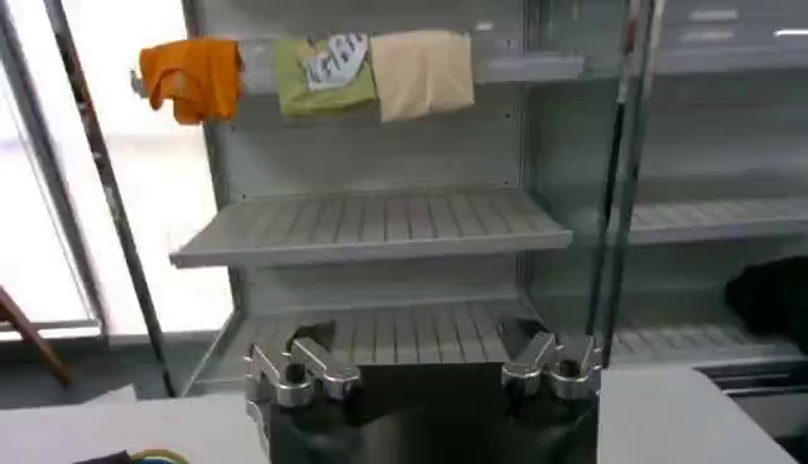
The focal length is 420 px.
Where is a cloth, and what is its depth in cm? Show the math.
Pixel: (190, 68)
Opposite edges: (145, 87), (239, 75)
Apparent span = sqrt((239 - 145)^2 + (87 - 75)^2) = 95 px
Physical span: about 18.5 cm
Depth = focal length * physical span / apparent span = 420 * 18.5 / 95 = 81.8 cm
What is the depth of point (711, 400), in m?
0.39
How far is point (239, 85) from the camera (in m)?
0.82
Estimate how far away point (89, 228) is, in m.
1.55
